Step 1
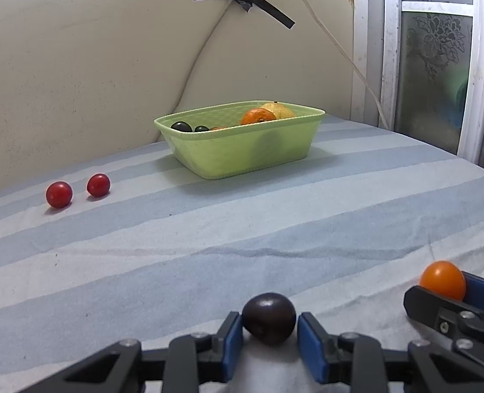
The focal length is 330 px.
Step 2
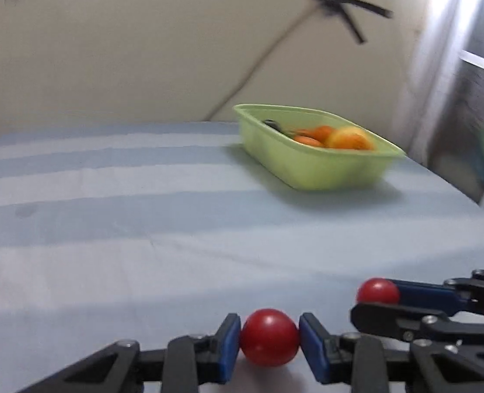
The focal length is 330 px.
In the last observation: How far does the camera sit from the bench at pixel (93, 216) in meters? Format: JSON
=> {"estimate_m": 0.237}
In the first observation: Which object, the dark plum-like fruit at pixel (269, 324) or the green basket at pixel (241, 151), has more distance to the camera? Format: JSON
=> {"estimate": "green basket"}
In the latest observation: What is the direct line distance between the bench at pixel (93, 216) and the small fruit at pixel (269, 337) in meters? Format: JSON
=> {"estimate_m": 0.176}
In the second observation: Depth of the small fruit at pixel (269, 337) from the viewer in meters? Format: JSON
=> {"estimate_m": 0.126}
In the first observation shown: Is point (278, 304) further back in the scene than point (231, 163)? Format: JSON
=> {"estimate": false}
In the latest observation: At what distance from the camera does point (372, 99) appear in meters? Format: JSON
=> {"estimate_m": 0.626}
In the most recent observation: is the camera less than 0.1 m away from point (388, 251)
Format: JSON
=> {"estimate": false}
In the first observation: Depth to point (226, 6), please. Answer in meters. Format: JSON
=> {"estimate_m": 0.496}
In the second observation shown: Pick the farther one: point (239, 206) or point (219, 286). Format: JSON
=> {"estimate": "point (239, 206)"}
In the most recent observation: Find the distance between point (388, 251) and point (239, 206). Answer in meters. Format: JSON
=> {"estimate_m": 0.136}
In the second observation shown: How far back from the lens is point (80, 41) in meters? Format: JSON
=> {"estimate_m": 0.383}
